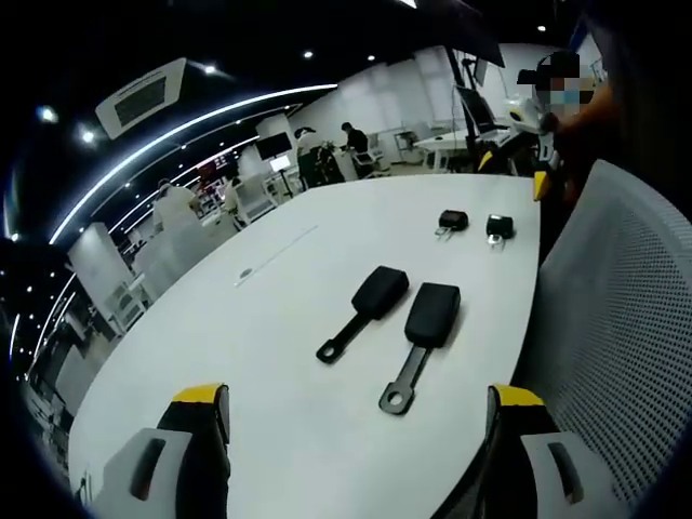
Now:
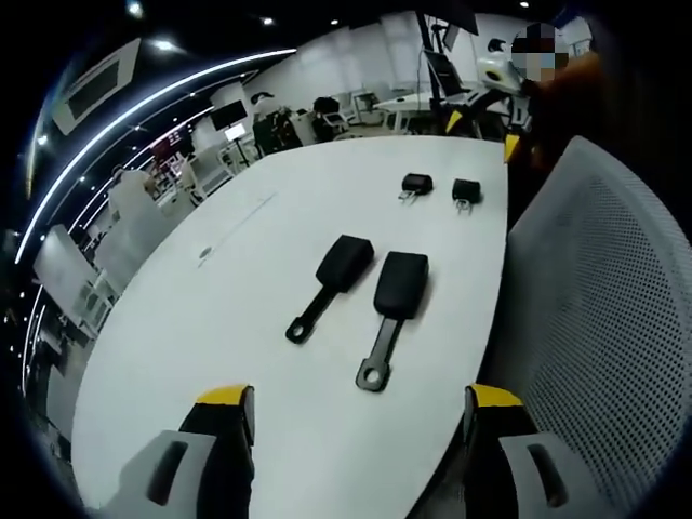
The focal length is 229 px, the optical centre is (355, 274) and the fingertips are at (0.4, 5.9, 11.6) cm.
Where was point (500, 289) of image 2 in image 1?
[529, 321]
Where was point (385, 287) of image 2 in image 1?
[417, 316]
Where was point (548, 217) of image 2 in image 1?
[575, 247]
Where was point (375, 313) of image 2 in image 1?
[406, 340]
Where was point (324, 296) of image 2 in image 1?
[358, 322]
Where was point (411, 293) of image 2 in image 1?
[442, 323]
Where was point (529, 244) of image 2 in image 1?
[559, 278]
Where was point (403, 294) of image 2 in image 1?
[434, 324]
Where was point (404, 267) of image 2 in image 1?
[437, 298]
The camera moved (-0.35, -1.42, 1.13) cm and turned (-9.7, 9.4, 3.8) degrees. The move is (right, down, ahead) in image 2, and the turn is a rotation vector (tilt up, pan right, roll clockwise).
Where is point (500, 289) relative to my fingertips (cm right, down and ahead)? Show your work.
In image 1: (529, 321)
Lens distortion: too large to triangulate
Estimated depth ≈ 23.2 cm
Right of the camera ≈ 17.0 cm
Down from the camera ≈ 1.7 cm
Offset = (right, down, depth) - fingertips = (17.0, 1.7, 23.2) - (0.4, 5.9, 11.6) = (16.6, -4.2, 11.6) cm
Is that point where the fingertips would close? no
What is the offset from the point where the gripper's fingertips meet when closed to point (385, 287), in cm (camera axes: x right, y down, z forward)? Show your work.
In image 1: (417, 316)
Lens distortion: too large to triangulate
Estimated depth ≈ 24.4 cm
Right of the camera = (x - centre x) * depth / focal length = (385 - 355) * 24.4 / 229 = 3.2 cm
Down from the camera = (y - centre y) * depth / focal length = (287 - 274) * 24.4 / 229 = 1.4 cm
Offset = (right, down, depth) - fingertips = (3.2, 1.4, 24.4) - (0.4, 5.9, 11.6) = (2.8, -4.5, 12.8) cm
Is that point where the fingertips would close? no
